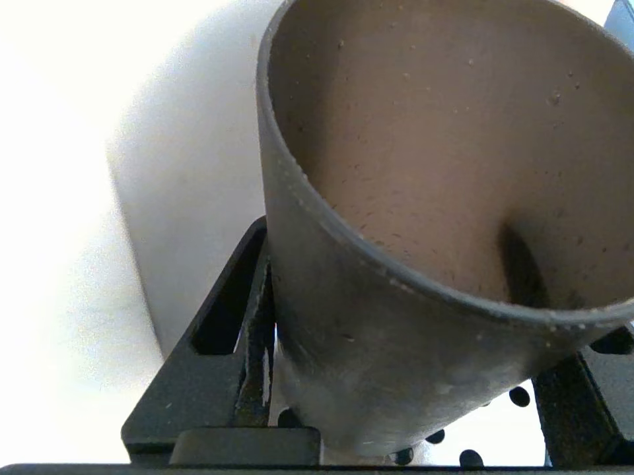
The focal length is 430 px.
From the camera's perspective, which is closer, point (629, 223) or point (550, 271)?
point (629, 223)

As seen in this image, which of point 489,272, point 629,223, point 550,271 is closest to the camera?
point 629,223

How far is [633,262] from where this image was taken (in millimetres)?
96

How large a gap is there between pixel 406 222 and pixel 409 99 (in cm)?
5.8

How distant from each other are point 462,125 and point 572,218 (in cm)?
4.9

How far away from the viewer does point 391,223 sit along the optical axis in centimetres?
18.9

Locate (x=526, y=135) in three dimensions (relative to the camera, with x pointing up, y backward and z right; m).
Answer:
(0.033, -0.135, 0.068)

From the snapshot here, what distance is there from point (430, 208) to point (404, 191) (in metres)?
0.01

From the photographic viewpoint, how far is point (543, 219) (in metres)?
0.14

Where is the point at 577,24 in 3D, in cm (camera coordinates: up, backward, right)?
(5.8, -11.2, 7.1)

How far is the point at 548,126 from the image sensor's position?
128 millimetres

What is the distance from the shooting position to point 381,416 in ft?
0.42

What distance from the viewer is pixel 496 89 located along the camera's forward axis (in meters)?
0.14

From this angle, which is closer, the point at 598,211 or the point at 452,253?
the point at 598,211

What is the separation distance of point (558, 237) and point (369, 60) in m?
0.08

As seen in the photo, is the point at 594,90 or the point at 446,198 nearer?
the point at 594,90

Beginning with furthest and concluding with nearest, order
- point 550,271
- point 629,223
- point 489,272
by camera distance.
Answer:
point 489,272 > point 550,271 > point 629,223

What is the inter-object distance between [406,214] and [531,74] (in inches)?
2.93

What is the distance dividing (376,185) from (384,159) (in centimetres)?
1.2

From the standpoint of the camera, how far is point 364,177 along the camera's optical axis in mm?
168

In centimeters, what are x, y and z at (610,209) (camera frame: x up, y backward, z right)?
(0.8, -10.8, 7.8)

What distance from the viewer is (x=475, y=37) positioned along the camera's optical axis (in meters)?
0.13

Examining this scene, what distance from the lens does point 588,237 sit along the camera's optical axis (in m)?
0.12
